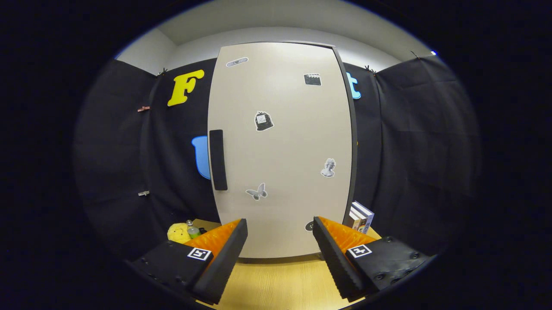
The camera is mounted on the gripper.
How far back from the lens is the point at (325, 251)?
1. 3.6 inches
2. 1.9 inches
1.
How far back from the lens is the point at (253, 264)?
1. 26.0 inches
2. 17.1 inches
2.
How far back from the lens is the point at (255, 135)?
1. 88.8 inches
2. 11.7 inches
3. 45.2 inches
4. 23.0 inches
2.
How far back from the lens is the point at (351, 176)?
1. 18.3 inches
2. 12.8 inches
2.
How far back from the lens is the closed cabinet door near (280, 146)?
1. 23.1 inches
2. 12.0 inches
2.
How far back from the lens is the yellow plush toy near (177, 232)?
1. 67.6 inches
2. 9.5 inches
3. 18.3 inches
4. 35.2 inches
3.
